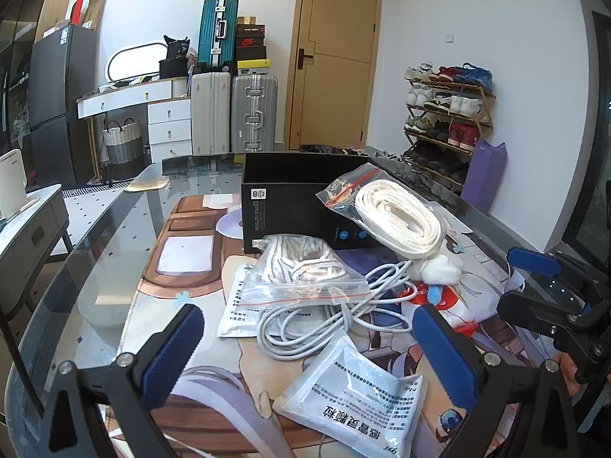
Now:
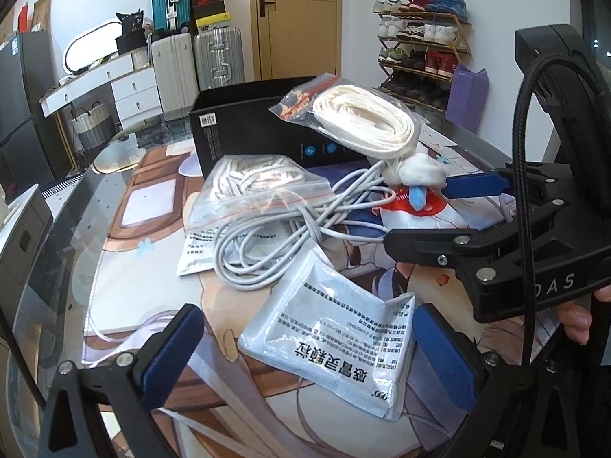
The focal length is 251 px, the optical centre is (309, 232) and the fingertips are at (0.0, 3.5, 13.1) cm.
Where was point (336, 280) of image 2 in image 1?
[360, 360]
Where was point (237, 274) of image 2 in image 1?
[276, 345]
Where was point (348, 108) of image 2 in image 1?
[386, 206]
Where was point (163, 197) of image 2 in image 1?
[201, 253]
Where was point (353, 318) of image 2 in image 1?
[372, 391]
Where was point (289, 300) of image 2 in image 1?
[321, 374]
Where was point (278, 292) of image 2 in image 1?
[313, 367]
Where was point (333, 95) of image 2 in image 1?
[374, 190]
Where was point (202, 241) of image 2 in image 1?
[246, 310]
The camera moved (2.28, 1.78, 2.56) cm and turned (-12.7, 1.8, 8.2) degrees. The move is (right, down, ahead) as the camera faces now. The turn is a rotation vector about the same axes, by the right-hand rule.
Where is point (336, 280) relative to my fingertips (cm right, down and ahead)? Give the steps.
In image 1: (360, 360)
Lens distortion: too large to triangulate
Depth by eye ≈ 12.2 cm
Right of the camera = (x - centre x) · depth / focal length = (336 - 309) · 12.2 / 251 = 1.3 cm
Down from the camera = (y - centre y) · depth / focal length = (280 - 232) · 12.2 / 251 = 2.3 cm
From the fingertips = (right, down, depth) - fingertips = (1.3, 2.3, 12.2) - (0.0, 3.5, 13.1) = (1.3, -1.2, -0.9) cm
Between the fingers? maybe
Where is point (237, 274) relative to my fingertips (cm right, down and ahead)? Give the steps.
In image 1: (276, 345)
Lens distortion: small
With the camera's turn undone = (276, 345) rotated by (12.7, -1.8, -8.2) degrees = (282, 287)
Disparity in x = 282 - 237 = 45 px
Pixels from centre = 282 - 309 = -27 px
Depth = (focal length · move right - pixels from centre · move ahead) / disparity = (251 · 2.28 - (-27) · 2.56) / 45 = (572.28 - (-69.12)) / 45 = 641.4 / 45 = 14.3 cm
Right of the camera ≈ -4.2 cm
Down from the camera ≈ 2.5 cm
From the fingertips = (right, down, depth) - fingertips = (-4.2, 2.5, 14.3) - (0.0, 3.5, 13.1) = (-4.2, -1.0, 1.2) cm
Between the fingers? maybe
